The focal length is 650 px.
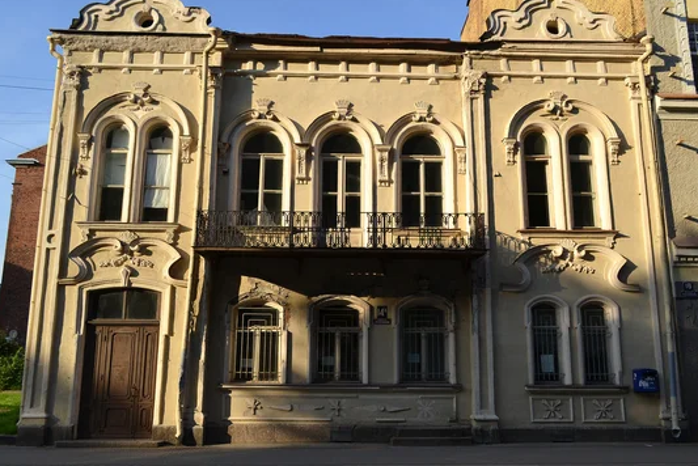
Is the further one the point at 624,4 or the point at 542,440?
the point at 624,4

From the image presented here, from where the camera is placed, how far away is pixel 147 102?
14624 millimetres

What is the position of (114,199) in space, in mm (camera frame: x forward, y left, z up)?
(14498, 5221, 744)

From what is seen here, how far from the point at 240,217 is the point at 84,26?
229 inches

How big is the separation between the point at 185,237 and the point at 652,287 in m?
10.1

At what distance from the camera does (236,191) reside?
1439 cm

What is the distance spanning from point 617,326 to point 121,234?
10800 millimetres

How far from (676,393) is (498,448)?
410 centimetres

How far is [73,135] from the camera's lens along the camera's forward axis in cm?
1445

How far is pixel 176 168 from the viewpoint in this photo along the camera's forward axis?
1430 centimetres

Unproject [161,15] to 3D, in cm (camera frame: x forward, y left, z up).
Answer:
(1507, 435, 507)

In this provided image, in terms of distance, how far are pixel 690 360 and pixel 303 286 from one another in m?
8.33

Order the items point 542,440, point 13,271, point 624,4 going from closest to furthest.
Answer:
point 542,440, point 624,4, point 13,271

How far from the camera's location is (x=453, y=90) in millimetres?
14988

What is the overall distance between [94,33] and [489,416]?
39.6 feet

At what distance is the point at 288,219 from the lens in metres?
14.1

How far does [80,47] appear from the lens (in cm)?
1478

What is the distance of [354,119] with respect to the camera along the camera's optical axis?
1475 centimetres

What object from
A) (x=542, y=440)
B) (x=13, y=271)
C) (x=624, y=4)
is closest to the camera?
(x=542, y=440)

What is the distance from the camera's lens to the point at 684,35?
50.2 feet

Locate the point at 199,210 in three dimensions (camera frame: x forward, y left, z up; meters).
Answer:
(13.75, 3.16, 0.49)
